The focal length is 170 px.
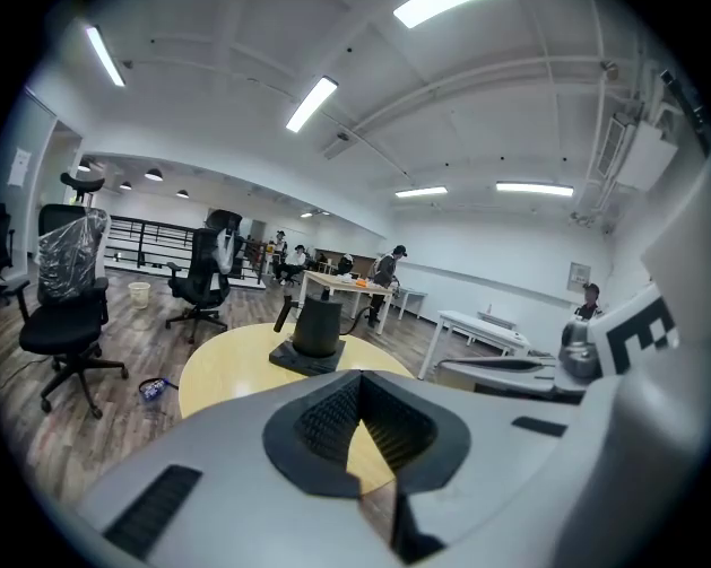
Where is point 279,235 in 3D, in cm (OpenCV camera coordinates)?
(-222.4, -142.9, 467.2)

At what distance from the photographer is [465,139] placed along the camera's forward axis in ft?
6.257

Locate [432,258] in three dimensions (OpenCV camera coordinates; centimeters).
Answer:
(199.3, -67.7, 417.1)

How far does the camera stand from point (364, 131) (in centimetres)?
246.0

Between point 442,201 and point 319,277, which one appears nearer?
point 319,277

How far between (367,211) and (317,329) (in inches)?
184.22

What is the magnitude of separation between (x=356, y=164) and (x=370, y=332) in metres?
3.720

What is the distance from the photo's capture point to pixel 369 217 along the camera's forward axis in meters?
4.612

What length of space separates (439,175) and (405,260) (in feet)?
7.893

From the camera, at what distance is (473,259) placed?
3.429 metres

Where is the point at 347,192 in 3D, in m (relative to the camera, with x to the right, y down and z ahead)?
(-0.205, -2.341, 4.040)

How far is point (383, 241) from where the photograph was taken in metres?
5.386

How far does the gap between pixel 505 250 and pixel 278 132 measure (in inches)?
211.56

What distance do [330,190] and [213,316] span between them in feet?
11.668

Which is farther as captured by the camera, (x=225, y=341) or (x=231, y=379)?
(x=225, y=341)

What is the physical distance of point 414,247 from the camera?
180.53 inches

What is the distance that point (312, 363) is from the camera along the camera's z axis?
39.6cm

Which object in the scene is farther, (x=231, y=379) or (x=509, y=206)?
(x=509, y=206)

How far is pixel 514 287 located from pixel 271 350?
420.6cm

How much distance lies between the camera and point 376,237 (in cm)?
560.9

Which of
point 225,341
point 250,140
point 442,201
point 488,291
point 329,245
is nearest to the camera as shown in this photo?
point 225,341

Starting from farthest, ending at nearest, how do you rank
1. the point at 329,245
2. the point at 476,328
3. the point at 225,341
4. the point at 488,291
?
the point at 329,245 > the point at 488,291 > the point at 476,328 > the point at 225,341

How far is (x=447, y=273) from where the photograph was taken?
390.2cm
